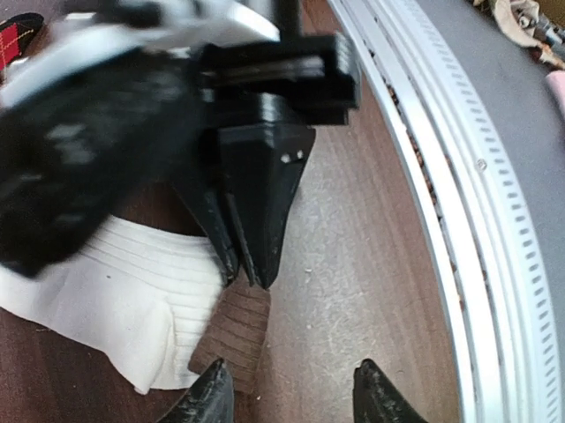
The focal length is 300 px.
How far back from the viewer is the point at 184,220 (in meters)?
0.159

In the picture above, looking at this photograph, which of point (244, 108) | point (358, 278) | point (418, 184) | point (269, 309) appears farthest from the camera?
point (418, 184)

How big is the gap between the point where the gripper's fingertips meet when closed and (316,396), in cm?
6.7

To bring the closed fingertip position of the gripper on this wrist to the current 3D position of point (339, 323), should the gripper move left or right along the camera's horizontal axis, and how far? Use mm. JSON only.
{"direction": "right", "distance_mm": 26}

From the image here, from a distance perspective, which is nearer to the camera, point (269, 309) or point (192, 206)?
point (192, 206)

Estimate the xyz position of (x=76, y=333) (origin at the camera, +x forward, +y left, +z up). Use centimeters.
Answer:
(12.7, 11.8, -6.3)

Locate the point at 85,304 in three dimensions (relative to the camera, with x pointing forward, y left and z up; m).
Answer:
(0.133, 0.113, -0.046)

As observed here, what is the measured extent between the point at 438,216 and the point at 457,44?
241 millimetres

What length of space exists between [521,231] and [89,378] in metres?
0.327

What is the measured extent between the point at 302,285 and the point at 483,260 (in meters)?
0.140

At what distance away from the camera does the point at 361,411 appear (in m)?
0.076

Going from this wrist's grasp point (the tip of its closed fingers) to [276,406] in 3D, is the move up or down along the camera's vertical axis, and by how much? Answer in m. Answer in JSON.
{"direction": "down", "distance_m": 0.047}

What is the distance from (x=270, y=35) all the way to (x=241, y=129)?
0.034 m

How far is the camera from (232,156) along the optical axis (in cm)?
9.7

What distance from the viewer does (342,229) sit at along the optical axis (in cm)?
17.6

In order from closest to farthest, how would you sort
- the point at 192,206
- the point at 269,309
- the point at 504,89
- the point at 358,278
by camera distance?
the point at 192,206
the point at 269,309
the point at 358,278
the point at 504,89

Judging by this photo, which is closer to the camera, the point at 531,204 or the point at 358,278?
the point at 358,278

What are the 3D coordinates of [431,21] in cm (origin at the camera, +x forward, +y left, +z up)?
(27.9, -17.2, 24.3)

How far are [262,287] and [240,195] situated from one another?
54 millimetres

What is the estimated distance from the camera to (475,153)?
0.709ft

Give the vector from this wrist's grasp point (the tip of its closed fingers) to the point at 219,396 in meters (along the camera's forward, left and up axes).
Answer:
(-0.022, 0.021, 0.004)

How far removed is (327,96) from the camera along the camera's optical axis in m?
0.096

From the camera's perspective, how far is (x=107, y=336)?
13.1 centimetres

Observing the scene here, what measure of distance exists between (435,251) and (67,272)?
23.0 cm

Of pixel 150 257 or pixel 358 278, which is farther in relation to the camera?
pixel 358 278

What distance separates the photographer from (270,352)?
0.480 feet

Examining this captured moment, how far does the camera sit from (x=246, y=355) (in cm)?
13.3
